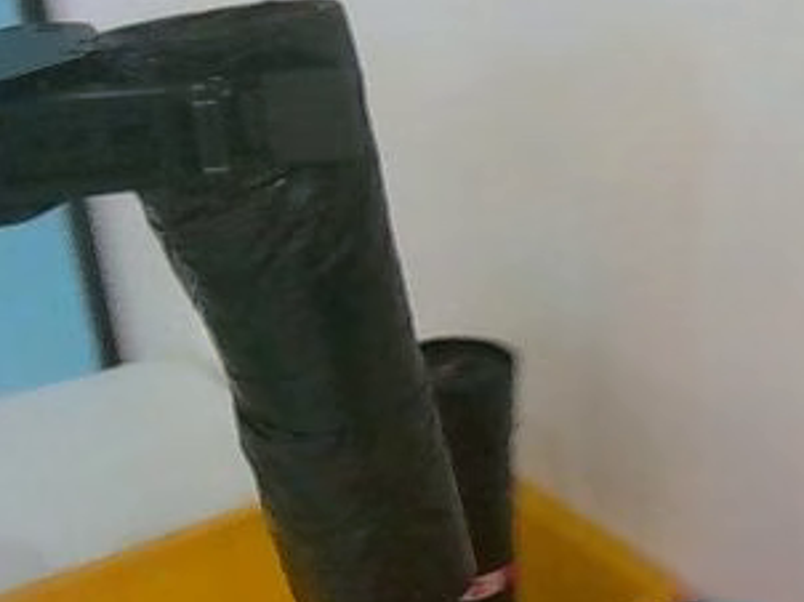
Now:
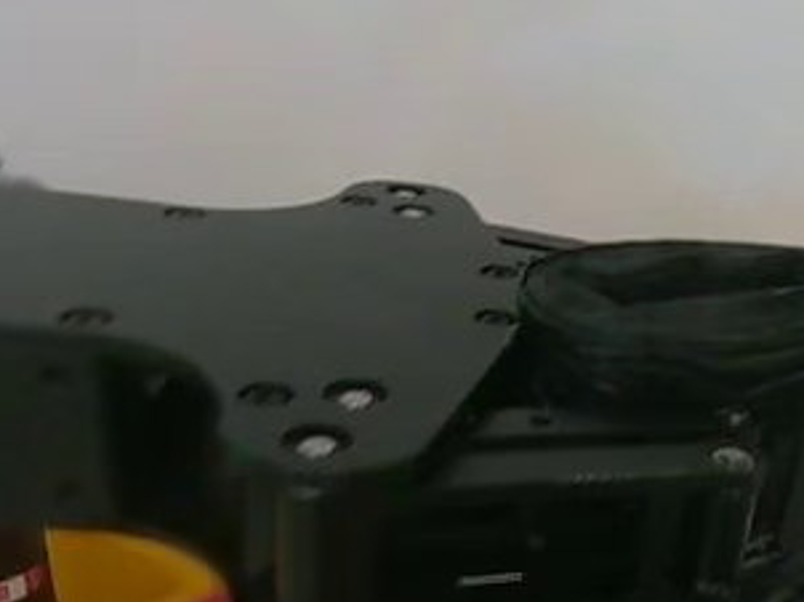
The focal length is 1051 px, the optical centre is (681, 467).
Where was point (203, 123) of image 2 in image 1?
[708, 128]
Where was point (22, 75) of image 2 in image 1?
[527, 90]
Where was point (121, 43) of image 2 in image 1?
[630, 51]
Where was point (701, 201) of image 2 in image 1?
out of view
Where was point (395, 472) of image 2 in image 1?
on the gripper
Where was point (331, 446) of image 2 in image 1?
on the gripper
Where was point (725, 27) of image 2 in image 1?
out of view
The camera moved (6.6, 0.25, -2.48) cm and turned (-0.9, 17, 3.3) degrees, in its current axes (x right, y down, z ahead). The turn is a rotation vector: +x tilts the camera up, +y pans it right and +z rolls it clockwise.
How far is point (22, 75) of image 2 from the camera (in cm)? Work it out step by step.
Same point in image 1: (527, 90)
Lens distortion: too large to triangulate
Depth ~ 39.9 cm
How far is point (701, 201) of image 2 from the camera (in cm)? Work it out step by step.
Same point in image 1: out of view, so can't triangulate
Depth ~ 28.8 cm
